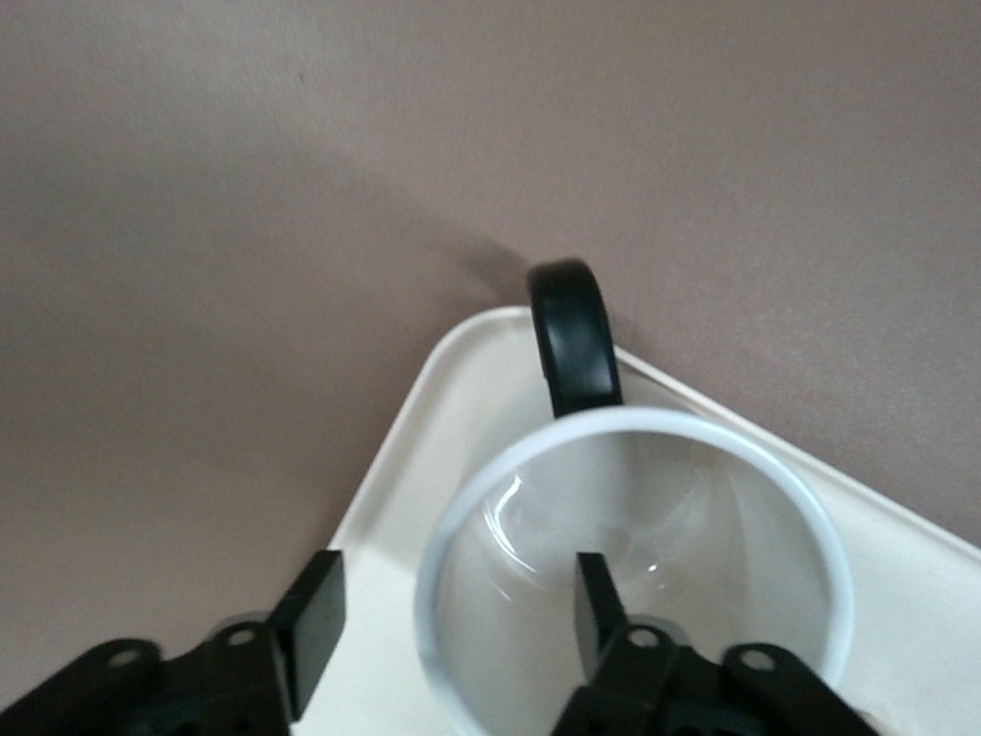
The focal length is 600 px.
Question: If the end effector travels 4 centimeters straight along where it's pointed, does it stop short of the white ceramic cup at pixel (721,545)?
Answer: No.

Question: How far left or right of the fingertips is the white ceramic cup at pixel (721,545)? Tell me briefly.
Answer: Roughly 8.1 centimeters to the right.

